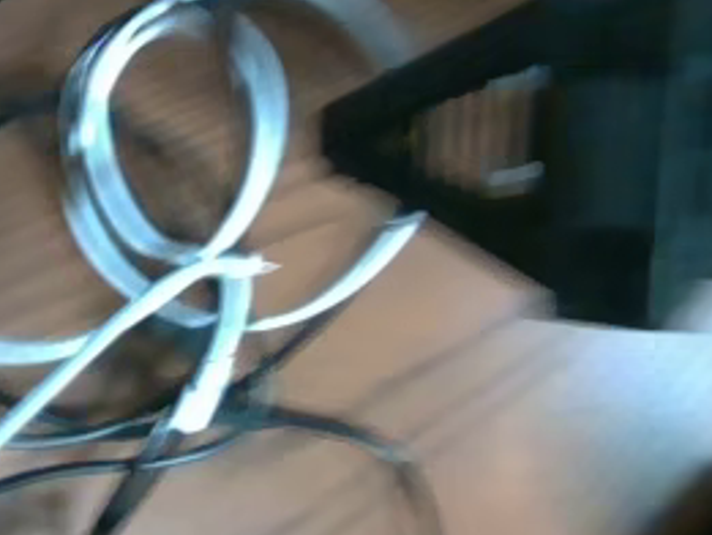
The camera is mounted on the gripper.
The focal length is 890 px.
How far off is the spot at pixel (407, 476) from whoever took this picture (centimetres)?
32.5cm
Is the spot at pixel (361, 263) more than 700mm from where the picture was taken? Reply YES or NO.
NO
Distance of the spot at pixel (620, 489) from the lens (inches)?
15.7in
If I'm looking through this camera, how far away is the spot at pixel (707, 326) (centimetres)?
45.6cm
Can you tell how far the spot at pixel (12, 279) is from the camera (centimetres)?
24.0cm
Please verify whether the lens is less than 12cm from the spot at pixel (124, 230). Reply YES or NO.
NO
